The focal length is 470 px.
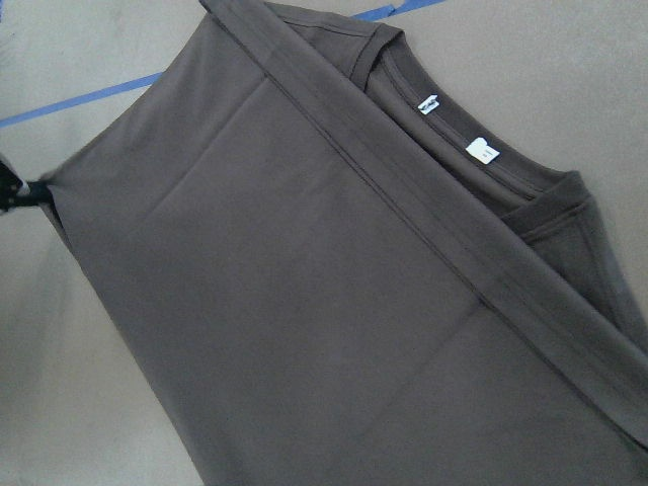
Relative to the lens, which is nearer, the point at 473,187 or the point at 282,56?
the point at 473,187

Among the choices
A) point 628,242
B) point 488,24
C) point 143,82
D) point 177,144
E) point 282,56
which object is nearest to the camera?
point 628,242

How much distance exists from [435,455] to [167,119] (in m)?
0.360

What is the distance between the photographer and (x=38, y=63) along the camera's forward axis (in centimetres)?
54.5

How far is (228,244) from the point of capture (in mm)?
391

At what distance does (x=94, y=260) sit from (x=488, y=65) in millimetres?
383

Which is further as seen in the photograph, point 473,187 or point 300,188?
point 300,188

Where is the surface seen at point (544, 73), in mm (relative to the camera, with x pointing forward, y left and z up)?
(312, -146, 112)

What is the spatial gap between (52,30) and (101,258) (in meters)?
0.300

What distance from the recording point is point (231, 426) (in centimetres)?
36.6

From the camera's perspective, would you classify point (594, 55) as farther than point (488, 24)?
No

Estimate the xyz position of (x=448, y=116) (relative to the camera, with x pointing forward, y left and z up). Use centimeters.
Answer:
(33.2, -8.7, 8.8)

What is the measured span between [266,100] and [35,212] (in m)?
0.300

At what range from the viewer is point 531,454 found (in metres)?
0.283

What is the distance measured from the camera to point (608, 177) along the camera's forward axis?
28.8 cm

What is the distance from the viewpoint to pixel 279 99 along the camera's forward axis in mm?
392

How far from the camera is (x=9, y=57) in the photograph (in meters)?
0.572

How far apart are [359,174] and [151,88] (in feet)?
0.793

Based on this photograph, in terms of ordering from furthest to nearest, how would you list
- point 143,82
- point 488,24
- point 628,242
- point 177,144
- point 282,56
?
point 143,82, point 177,144, point 282,56, point 488,24, point 628,242

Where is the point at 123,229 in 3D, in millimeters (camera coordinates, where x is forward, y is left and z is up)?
(439, 190, 11)

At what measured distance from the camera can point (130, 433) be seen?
41.0 centimetres

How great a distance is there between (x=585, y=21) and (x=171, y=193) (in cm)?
34.5

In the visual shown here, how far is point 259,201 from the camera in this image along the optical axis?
0.384 m
